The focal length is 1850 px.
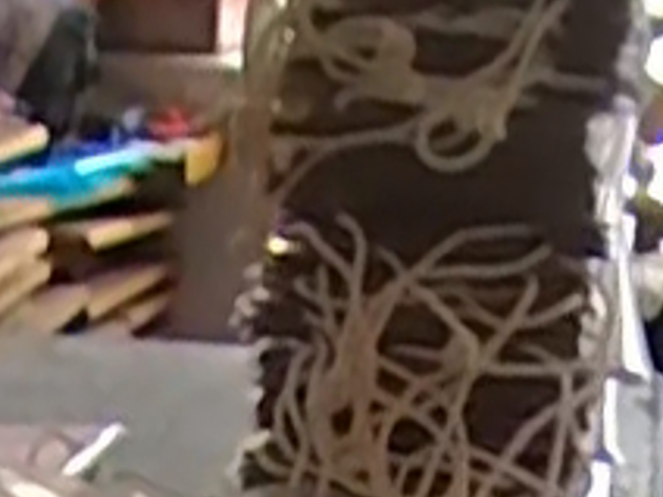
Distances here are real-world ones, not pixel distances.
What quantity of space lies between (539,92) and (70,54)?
2367mm

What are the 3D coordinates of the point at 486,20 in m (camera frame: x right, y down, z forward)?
(0.047, -0.069, 0.561)

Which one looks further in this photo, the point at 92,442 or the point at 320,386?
the point at 92,442

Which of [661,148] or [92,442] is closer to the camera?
[92,442]

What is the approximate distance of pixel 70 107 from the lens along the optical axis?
9.599 feet

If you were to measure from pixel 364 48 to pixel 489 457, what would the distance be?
12.9 cm

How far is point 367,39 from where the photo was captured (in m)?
0.543

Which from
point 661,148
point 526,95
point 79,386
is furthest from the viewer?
point 661,148

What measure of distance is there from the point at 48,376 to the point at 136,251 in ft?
6.307

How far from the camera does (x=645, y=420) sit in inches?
35.75

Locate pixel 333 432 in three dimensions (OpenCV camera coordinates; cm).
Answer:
(0.0, 5.6, 56.0)

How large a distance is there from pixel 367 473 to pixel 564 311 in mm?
77

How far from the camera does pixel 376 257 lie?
1.895 ft

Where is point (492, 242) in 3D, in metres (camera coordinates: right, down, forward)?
(0.050, -0.002, 0.573)

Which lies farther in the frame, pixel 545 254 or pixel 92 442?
pixel 92 442

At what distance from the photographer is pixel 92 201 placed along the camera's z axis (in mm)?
2736

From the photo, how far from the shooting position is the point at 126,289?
2891 mm

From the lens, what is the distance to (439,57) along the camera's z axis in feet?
1.850

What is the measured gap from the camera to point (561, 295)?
1.910 feet

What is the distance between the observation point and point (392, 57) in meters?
0.539

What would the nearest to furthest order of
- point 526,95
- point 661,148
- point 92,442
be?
point 526,95, point 92,442, point 661,148

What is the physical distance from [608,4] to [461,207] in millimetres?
76

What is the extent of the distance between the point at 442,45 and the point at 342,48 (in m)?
0.032
